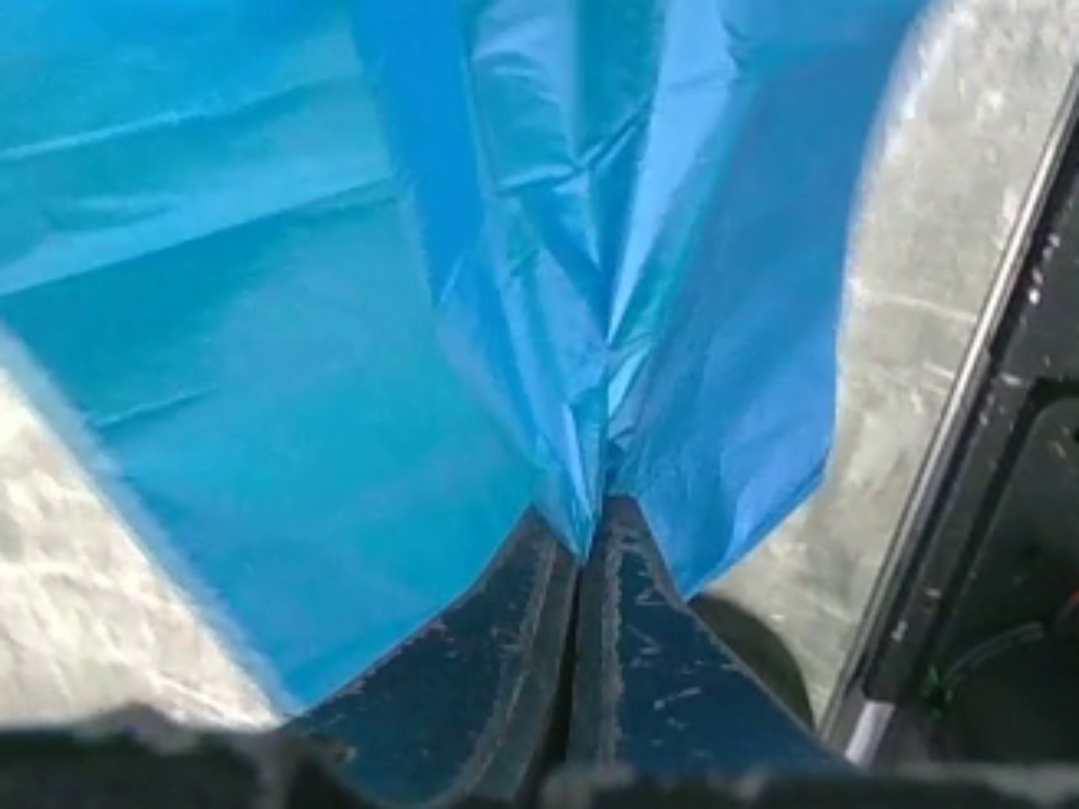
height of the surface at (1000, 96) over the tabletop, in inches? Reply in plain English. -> It's 0.0 inches up.
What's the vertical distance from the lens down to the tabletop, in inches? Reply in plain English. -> The camera is at 11.7 inches.
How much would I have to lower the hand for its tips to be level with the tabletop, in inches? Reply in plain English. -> I'd estimate 6.8 inches.
